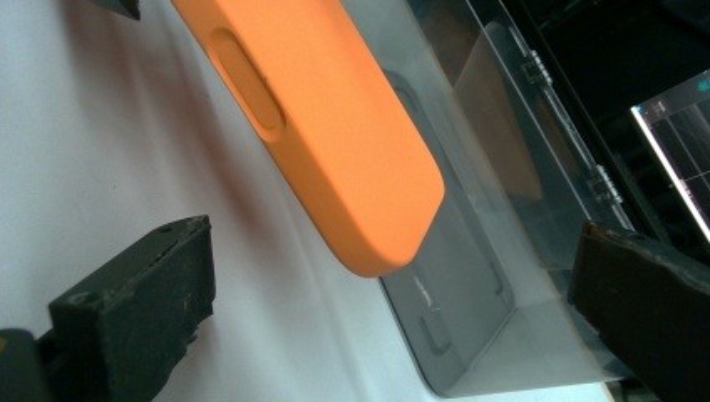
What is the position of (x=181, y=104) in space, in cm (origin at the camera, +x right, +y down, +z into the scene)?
(-7.0, -3.9, 14.7)

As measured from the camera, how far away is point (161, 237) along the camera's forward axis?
7.0 cm

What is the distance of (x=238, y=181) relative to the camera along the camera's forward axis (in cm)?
15.0

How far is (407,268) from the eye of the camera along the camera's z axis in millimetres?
206

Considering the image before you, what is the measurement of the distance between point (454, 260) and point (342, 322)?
0.122 m

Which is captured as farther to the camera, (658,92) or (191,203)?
(658,92)

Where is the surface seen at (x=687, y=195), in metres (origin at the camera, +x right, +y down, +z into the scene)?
(1.149, -0.020, 1.248)

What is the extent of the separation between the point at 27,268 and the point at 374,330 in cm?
12.7

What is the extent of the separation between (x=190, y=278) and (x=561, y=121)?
29.3 cm

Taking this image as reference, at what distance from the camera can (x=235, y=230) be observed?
5.47 inches

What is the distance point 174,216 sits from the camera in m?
0.124

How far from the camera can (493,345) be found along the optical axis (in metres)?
0.233

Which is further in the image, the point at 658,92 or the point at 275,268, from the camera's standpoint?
the point at 658,92

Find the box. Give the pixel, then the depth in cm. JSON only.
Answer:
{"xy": [494, 252], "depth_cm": 31.0}

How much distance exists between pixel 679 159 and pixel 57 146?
1.640 metres

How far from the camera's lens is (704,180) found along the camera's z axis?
1214 mm

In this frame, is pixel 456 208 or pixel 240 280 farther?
pixel 456 208

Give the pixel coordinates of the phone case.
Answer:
[335,143]

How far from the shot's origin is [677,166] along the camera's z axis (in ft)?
4.049
